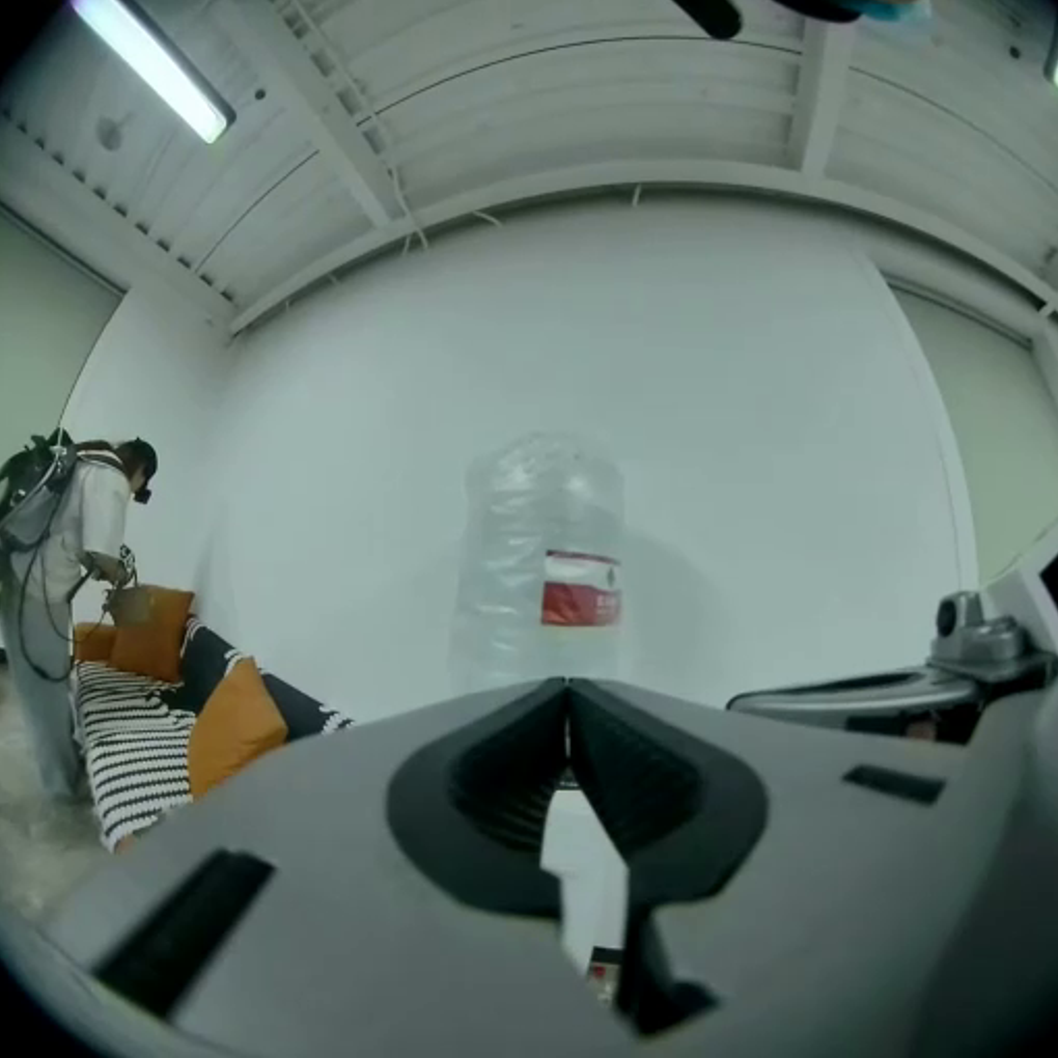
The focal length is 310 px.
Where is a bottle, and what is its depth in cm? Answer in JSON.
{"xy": [542, 550], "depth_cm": 41.0}
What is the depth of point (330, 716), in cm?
69.7
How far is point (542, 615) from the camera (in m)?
0.394
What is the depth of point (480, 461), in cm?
47.1
